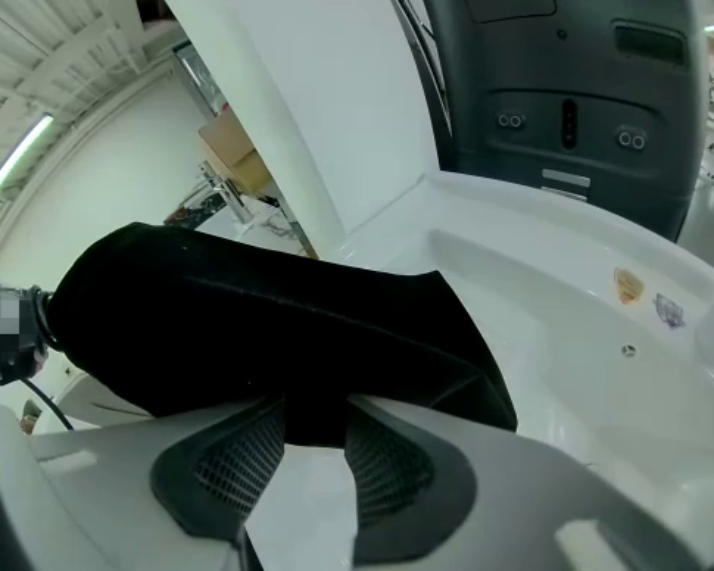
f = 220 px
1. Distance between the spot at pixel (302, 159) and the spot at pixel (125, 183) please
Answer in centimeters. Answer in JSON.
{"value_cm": 366.0}
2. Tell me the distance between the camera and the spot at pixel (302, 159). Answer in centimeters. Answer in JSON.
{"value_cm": 27.4}
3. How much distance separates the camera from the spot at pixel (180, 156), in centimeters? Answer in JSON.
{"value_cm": 223.9}
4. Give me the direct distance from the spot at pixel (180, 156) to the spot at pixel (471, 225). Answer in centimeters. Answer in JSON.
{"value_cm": 365.1}
